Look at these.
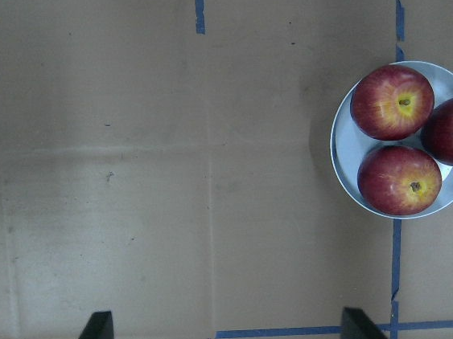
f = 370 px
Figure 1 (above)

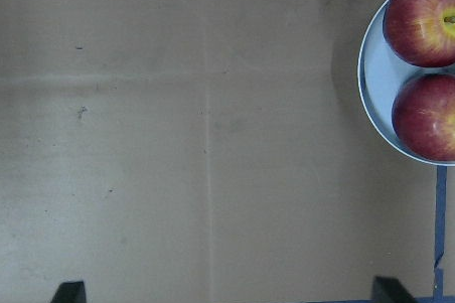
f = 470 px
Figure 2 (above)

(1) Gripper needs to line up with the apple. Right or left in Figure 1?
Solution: Right.
